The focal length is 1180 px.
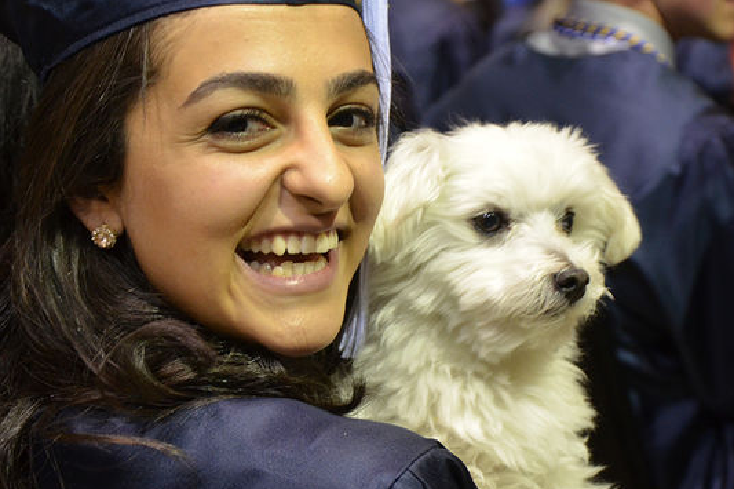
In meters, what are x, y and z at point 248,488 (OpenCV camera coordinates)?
(-0.11, 0.22, 1.07)

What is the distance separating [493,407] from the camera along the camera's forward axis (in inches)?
57.5

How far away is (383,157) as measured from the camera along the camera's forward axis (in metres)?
1.35

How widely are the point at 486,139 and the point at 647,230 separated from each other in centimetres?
100

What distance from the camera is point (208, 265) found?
1.17 meters

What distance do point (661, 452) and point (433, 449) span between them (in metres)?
1.45

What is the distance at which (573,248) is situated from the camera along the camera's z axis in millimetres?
1601

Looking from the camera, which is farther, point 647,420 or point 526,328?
point 647,420

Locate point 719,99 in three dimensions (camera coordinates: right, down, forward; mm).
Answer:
(1369, -560, 4491)

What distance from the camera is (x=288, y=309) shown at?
3.95ft

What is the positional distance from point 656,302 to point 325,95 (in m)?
1.45

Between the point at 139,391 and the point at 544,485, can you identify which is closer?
the point at 139,391

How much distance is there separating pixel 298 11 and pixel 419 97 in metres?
3.10

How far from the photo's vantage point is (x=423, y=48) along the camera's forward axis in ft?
14.0

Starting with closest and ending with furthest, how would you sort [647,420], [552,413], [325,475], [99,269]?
[325,475] < [99,269] < [552,413] < [647,420]

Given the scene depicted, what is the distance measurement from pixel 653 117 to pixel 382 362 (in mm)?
1304

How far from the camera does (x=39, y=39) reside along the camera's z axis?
1253 mm

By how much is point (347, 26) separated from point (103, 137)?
0.27m

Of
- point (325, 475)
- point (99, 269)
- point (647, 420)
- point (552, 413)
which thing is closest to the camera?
point (325, 475)

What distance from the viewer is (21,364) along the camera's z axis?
4.09 feet

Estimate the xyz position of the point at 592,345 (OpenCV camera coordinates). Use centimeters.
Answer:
(36, 16, 189)

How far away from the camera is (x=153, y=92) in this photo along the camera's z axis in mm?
1151

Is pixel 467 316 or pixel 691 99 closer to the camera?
pixel 467 316
